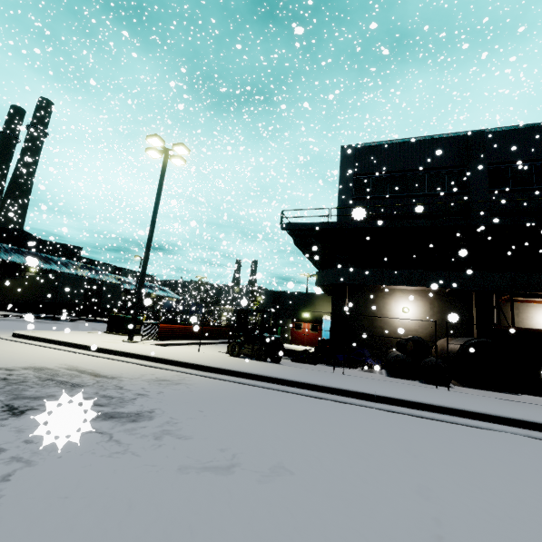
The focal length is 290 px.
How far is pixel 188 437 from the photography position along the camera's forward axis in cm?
416

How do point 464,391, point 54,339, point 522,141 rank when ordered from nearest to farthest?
point 464,391
point 54,339
point 522,141

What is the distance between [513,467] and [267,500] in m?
3.97

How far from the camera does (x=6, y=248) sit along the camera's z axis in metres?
35.7

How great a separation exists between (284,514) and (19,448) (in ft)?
10.1

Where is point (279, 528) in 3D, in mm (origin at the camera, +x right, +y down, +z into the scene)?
(69, 2154, 2479)

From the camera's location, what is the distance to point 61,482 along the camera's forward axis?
2822 mm

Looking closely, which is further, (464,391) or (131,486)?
(464,391)

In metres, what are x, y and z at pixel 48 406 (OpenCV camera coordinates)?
(-0.76, 0.46, 1.01)

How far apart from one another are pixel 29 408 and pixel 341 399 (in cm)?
623

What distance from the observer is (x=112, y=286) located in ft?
111

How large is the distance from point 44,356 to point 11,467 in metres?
7.76

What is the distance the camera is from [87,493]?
2706mm

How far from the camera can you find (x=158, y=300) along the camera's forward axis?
71.2 m

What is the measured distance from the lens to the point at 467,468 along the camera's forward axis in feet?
13.5

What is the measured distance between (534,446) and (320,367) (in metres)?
8.01

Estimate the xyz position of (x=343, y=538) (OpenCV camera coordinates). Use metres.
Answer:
(0.60, 2.22, 2.46)

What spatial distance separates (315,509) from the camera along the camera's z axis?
280cm

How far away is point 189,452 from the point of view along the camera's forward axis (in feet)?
12.2

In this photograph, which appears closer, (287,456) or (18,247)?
(287,456)

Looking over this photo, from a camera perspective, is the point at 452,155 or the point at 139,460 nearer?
the point at 139,460

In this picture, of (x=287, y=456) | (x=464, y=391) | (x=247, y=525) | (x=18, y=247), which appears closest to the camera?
(x=247, y=525)

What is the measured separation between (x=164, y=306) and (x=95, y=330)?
52218 millimetres
